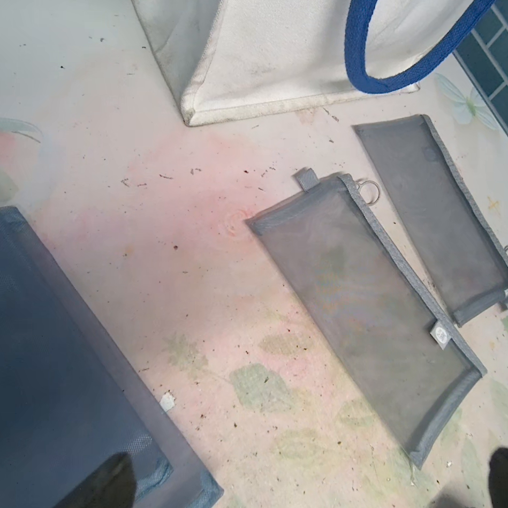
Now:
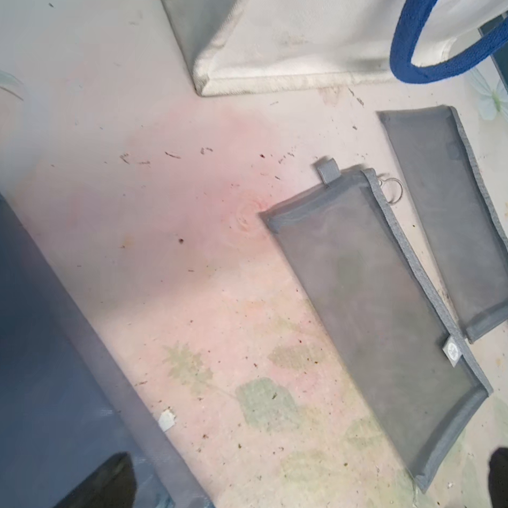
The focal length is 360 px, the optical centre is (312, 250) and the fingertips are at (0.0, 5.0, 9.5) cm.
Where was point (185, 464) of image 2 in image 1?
[185, 440]
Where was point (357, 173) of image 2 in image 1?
[334, 179]
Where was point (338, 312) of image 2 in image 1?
[324, 303]
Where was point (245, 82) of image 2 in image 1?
[227, 111]
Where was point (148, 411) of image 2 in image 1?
[151, 394]
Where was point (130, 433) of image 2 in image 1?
[135, 411]
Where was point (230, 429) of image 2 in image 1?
[226, 409]
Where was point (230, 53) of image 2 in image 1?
[211, 87]
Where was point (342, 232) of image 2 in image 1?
[324, 231]
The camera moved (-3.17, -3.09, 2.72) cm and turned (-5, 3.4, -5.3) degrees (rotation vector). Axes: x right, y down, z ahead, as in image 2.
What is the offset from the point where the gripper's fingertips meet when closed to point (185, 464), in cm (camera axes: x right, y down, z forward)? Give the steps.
In image 1: (185, 440)
Lens distortion: small
Without the rotation = (185, 440) rotated by (5, -3.4, 5.3) degrees = (151, 392)
Disparity in y = 392 - 464 = -72 px
Pixels from centre = 392 - 250 = 142 px
Depth = (focal length * move down - pixels from centre * move ahead) / disparity = (360 * (-3.09) - 142 * 2.72) / (-72) = (-1112.4 - 386.24) / (-72) = -1498.64 / (-72) = 20.8 cm
Right of the camera: about -7.3 cm
Down from the camera: about 11.5 cm
Offset = (right, down, depth) - fingertips = (-7.3, 11.5, 20.8) - (0.0, 5.0, 9.5) = (-7.3, 6.5, 11.3) cm
Would closing now pinch that exact spot? no
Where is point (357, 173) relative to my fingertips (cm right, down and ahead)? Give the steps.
In image 1: (334, 179)
Lens distortion: small
Without the rotation = (334, 179) rotated by (5, -3.4, 5.3) degrees = (321, 147)
Disparity in x = 321 - 357 = -36 px
Pixels from centre = 321 - 312 = 9 px
Depth = (focal length * move right - pixels from centre * move ahead) / disparity = (360 * (-3.17) - 9 * 2.72) / (-36) = (-1141.2 - 24.48) / (-36) = -1165.68 / (-36) = 32.4 cm
Right of the camera: about 4.0 cm
Down from the camera: about -6.4 cm
Offset = (right, down, depth) - fingertips = (4.0, -6.4, 32.4) - (0.0, 5.0, 9.5) = (4.0, -11.4, 22.9) cm
Would closing now pinch that exact spot? no
